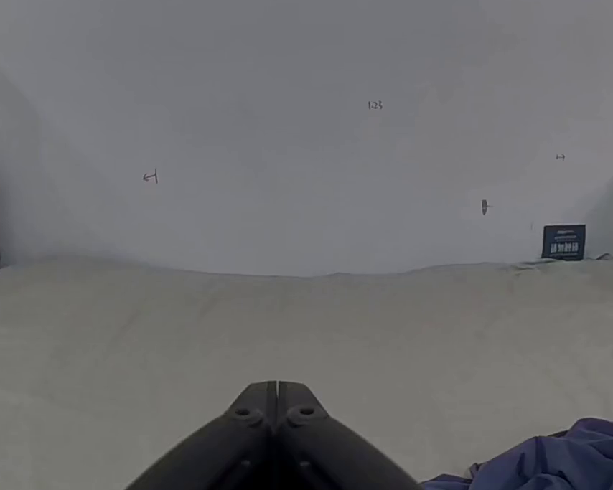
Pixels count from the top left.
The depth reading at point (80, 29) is 1.007 m.
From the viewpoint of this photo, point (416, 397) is 0.533 m away.
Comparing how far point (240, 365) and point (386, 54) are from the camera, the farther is point (386, 54).
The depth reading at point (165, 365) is 0.594 m.
